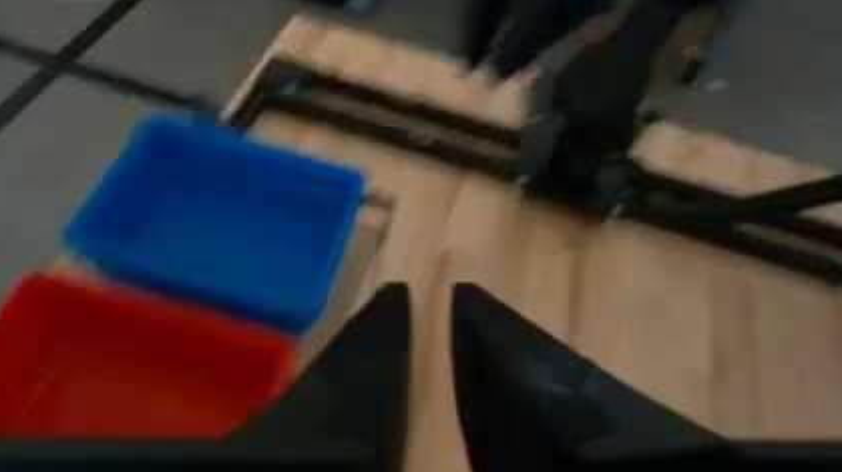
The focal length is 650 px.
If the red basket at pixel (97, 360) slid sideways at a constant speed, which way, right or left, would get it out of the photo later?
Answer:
right
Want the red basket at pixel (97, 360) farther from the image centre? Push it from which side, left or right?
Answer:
right
